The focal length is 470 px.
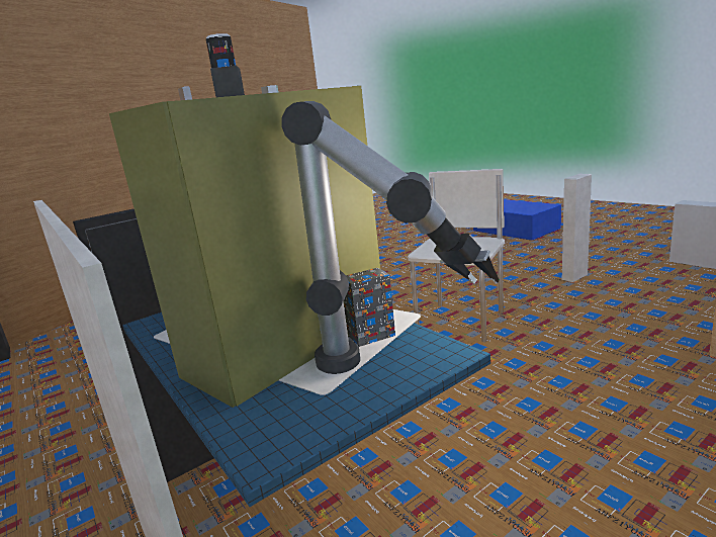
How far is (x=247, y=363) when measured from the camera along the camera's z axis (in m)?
0.969

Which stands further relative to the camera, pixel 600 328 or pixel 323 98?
pixel 600 328

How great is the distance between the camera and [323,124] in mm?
878

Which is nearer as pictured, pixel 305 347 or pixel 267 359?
pixel 267 359

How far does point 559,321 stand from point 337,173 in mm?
2038

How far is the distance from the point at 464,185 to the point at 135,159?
83.05 inches

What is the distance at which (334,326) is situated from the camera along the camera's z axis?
3.355 feet

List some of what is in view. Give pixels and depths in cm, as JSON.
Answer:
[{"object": "box", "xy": [369, 306], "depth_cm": 112.8}]

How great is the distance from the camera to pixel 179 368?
1079 mm

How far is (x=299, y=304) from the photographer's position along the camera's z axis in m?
1.060

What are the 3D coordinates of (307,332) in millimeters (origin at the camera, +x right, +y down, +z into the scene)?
(-116, 147, 1091)

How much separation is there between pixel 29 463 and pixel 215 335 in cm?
171.0

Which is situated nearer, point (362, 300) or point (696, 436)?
point (362, 300)

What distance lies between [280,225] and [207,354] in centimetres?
30.4

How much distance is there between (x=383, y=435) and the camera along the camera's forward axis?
1.923 meters

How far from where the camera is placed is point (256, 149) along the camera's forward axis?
918 millimetres

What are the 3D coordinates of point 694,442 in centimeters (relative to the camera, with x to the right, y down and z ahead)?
(118.6, 61.4, 171.7)

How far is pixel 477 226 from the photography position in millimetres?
2760
